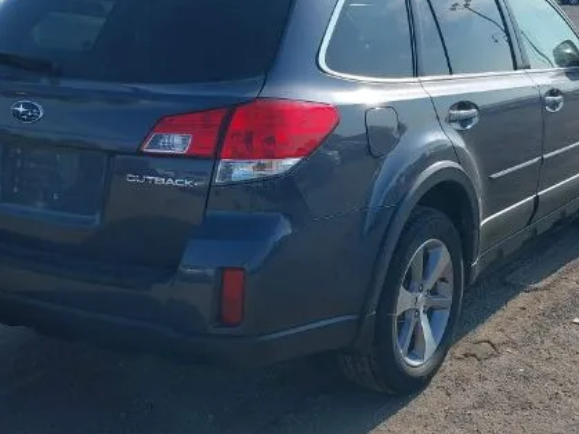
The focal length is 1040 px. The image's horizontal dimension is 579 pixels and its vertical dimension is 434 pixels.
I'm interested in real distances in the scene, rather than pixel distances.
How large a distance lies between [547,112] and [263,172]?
2348 millimetres

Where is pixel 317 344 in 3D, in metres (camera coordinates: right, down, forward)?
(0.10, 0.46, 3.72)

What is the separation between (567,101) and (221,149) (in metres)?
2.76

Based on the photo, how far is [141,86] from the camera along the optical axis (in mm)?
3607

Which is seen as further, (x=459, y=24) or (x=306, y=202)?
(x=459, y=24)

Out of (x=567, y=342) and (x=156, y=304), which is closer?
(x=156, y=304)

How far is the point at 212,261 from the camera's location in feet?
11.2

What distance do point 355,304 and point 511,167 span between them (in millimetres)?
1494

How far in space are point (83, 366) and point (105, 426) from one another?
589 millimetres

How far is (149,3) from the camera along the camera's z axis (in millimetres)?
3865

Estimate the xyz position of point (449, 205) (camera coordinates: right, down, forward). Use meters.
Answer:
(0.69, -0.05, 4.47)

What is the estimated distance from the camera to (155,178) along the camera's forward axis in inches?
137

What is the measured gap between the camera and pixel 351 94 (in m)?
3.79

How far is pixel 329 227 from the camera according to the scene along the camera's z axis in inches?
143

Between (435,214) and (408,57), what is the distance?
2.16 feet

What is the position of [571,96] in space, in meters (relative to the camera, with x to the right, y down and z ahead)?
(1.55, -0.66, 5.60)

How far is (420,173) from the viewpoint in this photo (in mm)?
4049

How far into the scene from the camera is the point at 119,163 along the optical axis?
3.54 m

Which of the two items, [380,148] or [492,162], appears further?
[492,162]

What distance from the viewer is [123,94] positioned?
3.58 m

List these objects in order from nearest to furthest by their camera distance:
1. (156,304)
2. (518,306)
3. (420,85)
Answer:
(156,304) < (420,85) < (518,306)

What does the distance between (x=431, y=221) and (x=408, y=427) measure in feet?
2.70

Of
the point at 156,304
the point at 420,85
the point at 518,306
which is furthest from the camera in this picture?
the point at 518,306
